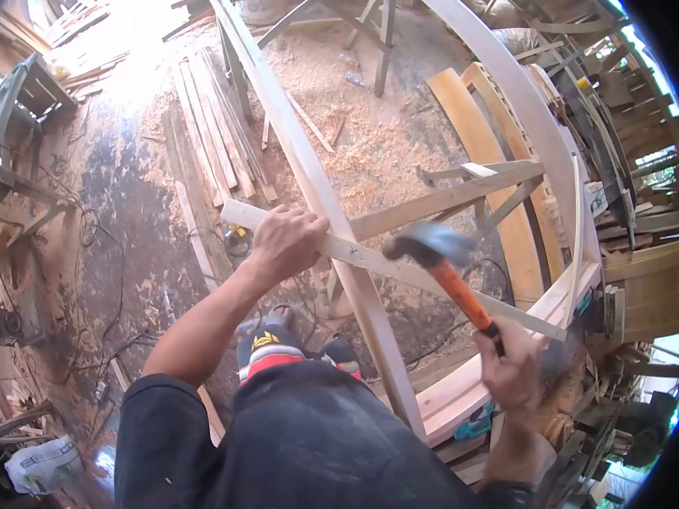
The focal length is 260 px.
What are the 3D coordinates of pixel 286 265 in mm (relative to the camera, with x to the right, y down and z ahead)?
(-72, 15, 351)

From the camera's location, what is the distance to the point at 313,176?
0.412m

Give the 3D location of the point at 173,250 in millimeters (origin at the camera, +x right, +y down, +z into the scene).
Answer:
(-899, -25, 1215)

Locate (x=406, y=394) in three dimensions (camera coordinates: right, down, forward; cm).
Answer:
(13.0, 25.5, 41.9)

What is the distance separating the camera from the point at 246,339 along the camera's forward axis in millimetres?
721

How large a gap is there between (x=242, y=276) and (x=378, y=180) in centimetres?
130.0

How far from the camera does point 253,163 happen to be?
1.282 metres

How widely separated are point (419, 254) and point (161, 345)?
32.7 cm

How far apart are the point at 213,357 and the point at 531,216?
208.0 cm

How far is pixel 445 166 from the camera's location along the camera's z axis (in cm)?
161.7

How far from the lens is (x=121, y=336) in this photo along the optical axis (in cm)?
108.1

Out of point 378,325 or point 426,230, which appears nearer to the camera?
point 426,230

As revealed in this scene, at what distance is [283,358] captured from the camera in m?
0.567

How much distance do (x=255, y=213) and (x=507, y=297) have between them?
1.931 m

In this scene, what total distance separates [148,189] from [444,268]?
1612 mm

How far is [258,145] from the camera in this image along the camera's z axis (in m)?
1.322

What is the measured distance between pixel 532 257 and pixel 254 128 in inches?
79.56

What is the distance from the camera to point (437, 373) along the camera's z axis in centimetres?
146.5

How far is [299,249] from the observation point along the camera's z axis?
352mm

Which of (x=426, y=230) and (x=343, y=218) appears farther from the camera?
(x=343, y=218)
